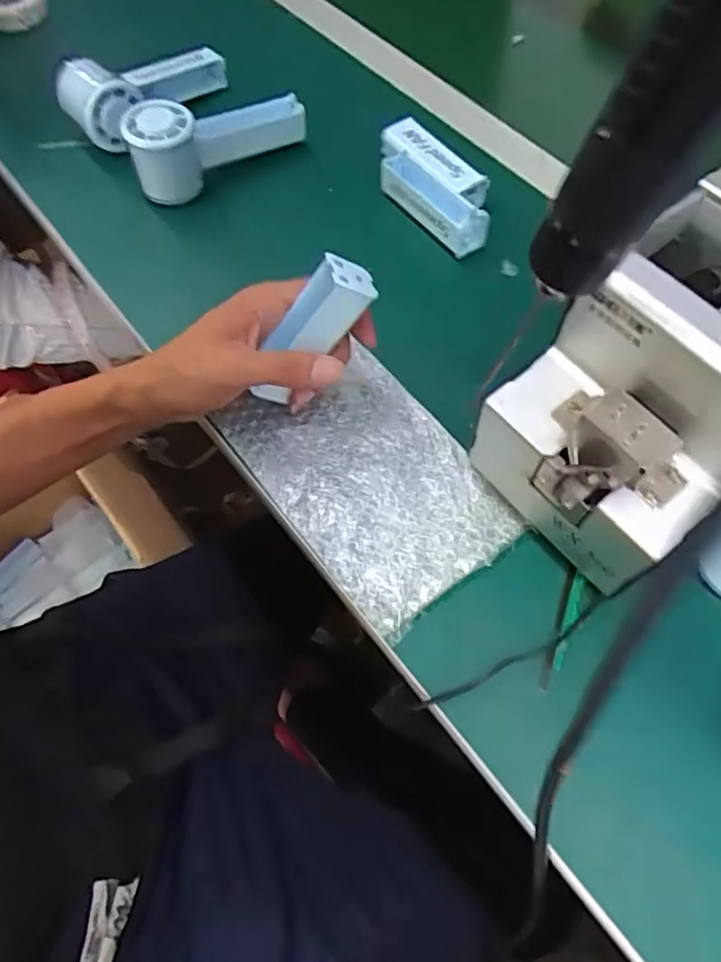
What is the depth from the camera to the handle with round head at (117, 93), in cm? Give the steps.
Edges: (57, 101), (227, 85)
Physical span parallel to the image plane: about 15.7 cm
Span in pixels = sqrt((227 - 57)^2 + (101 - 85)^2) = 171 px
Focal length: about 600 px
Depth = focal length * physical span / span in pixels = 600 * 15.7 / 171 = 55.1 cm
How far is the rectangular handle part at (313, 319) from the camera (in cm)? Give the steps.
Edges: (358, 265), (264, 400)
Physical span parallel to the image plane: about 10.3 cm
Span in pixels = sqrt((358 - 264)^2 + (400 - 265)^2) = 165 px
Depth = focal length * physical span / span in pixels = 600 * 10.3 / 165 = 37.5 cm
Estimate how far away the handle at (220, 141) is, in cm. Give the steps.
Edges: (122, 140), (305, 133)
Physical span parallel to the image plane: about 15.7 cm
Span in pixels = sqrt((305 - 122)^2 + (140 - 133)^2) = 183 px
Depth = focal length * physical span / span in pixels = 600 * 15.7 / 183 = 51.5 cm
